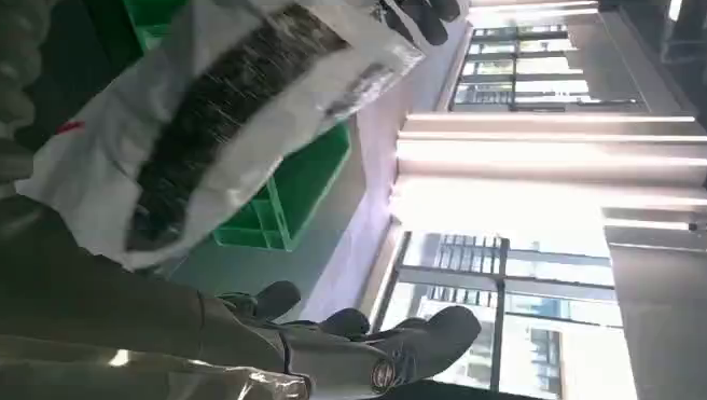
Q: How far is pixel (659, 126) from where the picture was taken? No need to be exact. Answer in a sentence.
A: The range from the camera to pixel (659, 126) is 262 cm.
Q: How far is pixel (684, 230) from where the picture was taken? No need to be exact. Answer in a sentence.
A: The range from the camera to pixel (684, 230) is 252 cm.
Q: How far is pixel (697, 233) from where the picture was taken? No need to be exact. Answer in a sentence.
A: The range from the camera to pixel (697, 233) is 249 cm.
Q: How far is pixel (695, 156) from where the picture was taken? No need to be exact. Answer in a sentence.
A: The range from the camera to pixel (695, 156) is 245 cm.
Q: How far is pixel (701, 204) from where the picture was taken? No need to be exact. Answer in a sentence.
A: The range from the camera to pixel (701, 204) is 246 cm.
